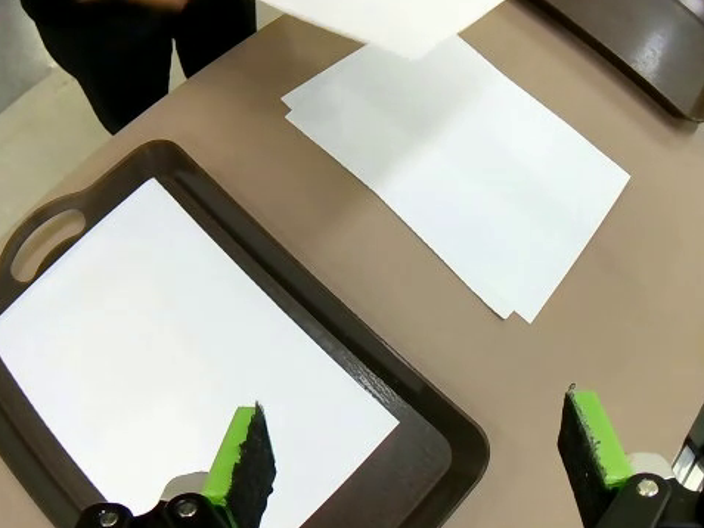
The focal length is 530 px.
Splitting the image down the middle and listing items per half, on which half's list, left or right, does the paper near (137, 345) not appear?
Answer: right
After the wrist spins the camera 180 degrees about its viewing axis, where does the paper near (137, 345) appear, right or left?
Answer: right
